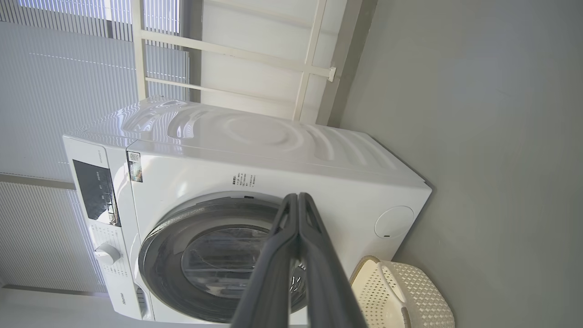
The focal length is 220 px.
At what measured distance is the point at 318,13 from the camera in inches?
38.48

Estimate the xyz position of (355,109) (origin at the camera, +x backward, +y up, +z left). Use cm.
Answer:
(-109.4, 26.0, -31.7)

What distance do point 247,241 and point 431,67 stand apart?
680 millimetres

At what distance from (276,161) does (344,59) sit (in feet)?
2.66

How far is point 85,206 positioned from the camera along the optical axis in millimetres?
467

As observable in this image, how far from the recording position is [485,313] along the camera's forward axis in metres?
0.39

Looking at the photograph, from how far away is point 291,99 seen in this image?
1139 millimetres

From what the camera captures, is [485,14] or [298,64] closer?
[485,14]

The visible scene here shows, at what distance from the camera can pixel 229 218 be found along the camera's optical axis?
46.0 centimetres

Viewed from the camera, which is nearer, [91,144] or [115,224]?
[91,144]

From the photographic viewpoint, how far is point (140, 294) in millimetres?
585

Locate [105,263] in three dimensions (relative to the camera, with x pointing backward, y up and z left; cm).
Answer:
(-52.4, -24.5, 45.0)

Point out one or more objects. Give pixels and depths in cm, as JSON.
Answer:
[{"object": "basket", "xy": [423, 292], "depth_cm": 44.4}, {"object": "washing machine", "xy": [273, 136], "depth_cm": 57.8}]

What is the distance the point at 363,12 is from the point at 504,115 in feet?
2.72

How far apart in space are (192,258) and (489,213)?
0.65 meters

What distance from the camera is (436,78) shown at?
1.905 feet

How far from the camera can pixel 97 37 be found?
96.2 cm

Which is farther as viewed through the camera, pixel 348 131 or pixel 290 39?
pixel 290 39
